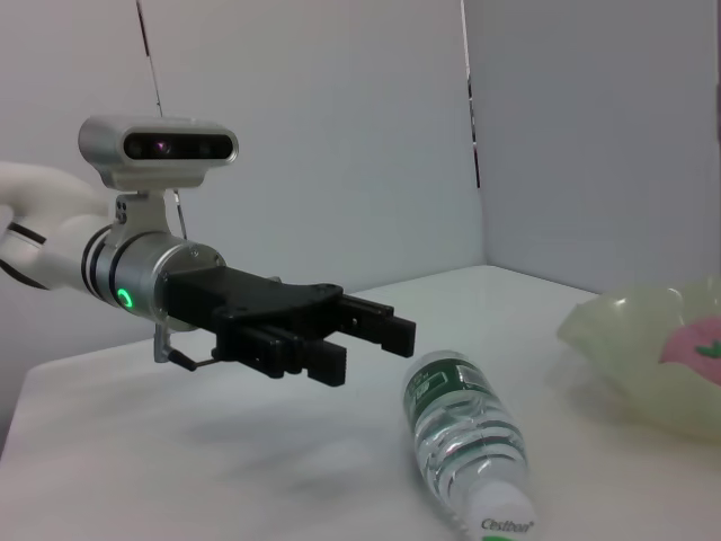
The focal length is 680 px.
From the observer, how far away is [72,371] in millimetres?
723

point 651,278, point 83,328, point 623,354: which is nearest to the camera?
point 623,354

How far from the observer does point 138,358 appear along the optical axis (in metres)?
0.735

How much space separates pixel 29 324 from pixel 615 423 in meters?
0.632

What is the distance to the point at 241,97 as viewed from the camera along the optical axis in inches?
31.72

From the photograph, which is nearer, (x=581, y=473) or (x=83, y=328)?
(x=581, y=473)

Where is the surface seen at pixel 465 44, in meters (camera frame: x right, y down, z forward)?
(0.126, -0.294, 0.886)

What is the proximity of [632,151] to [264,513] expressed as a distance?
1.576 feet

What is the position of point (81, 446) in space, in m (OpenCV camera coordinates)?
(-0.222, 0.135, 0.534)

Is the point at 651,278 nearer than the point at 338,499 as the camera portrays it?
No

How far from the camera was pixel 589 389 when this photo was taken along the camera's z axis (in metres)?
0.517

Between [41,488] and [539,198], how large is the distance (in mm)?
595

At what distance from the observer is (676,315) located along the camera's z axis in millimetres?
551

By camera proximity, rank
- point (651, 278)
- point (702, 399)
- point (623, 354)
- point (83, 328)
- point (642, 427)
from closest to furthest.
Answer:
point (702, 399)
point (642, 427)
point (623, 354)
point (651, 278)
point (83, 328)

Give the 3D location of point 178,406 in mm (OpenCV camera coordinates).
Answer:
(-163, 115, 589)

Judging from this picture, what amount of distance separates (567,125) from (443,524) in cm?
50.1

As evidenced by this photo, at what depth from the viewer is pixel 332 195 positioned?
0.867 m

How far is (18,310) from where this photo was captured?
768mm

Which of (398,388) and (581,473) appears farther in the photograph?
(398,388)

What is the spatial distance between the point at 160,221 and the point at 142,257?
0.114 ft

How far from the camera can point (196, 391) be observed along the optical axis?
61.7 cm

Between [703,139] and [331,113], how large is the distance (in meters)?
0.429

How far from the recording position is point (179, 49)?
77.3cm
